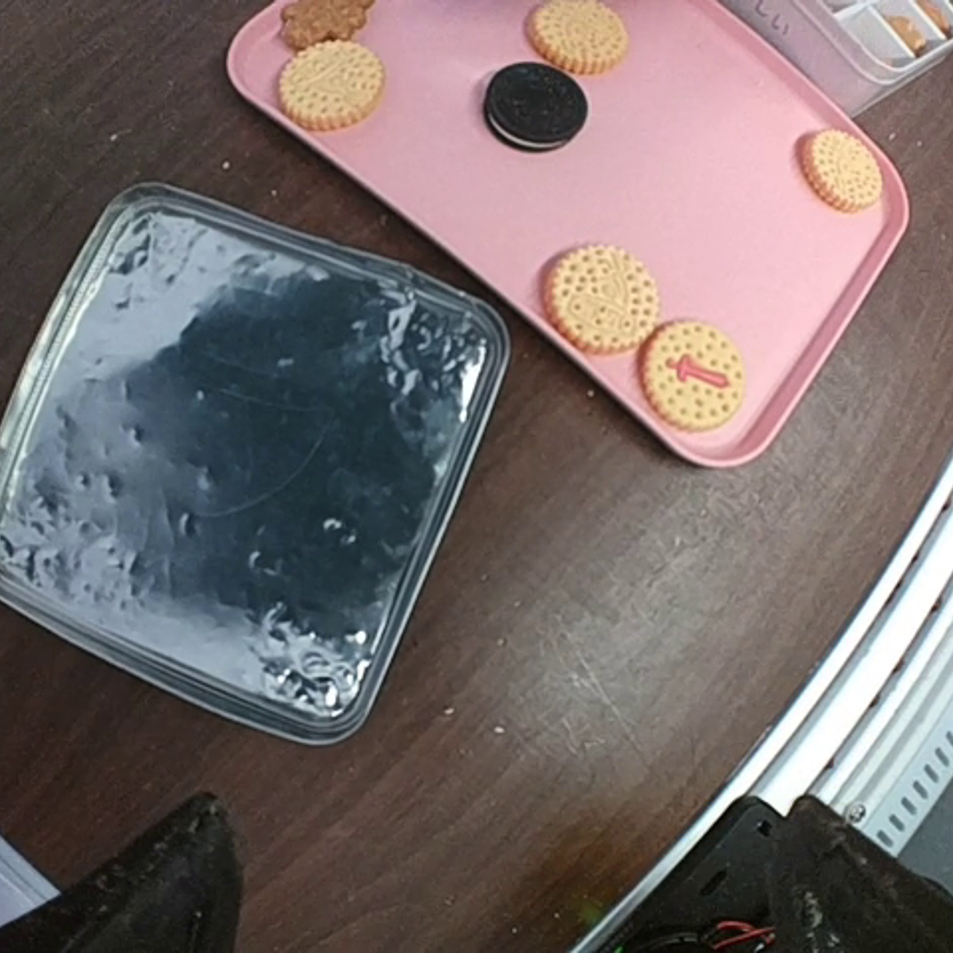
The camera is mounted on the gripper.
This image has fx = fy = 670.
Would 500 millimeters of travel straight ahead put the fingertips further forward than the white divided box at (848, 44)?
[1] Yes
[2] No
Answer:
[1] Yes
Seen in this image, does the gripper lie left or right of the white divided box at (848, 44)?
[1] left
[2] right
Answer:
[1] left
Which horizontal direction does the pink tray at (681, 173) take toward the white divided box at (848, 44) in this image, right or left?
[1] right
[2] left
Answer:
[1] right
Would moving right or moving left take the gripper toward the tan cookie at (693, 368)?
[1] left
[2] right
Answer:
[2] right
To place the tan cookie at the pink tray at (681, 173), would a person move it down or up in the picture?
[1] down
[2] up
Answer:
[2] up
Determine whether a 100 millimeters forward translation of the gripper leaves the fingertips short of the point level with the tan cookie.
[1] Yes
[2] No
Answer:
[1] Yes
To get to the tan cookie, does the white divided box at (848, 44) need to travel up or down in the frame?
[1] down
[2] up
Answer:
[1] down
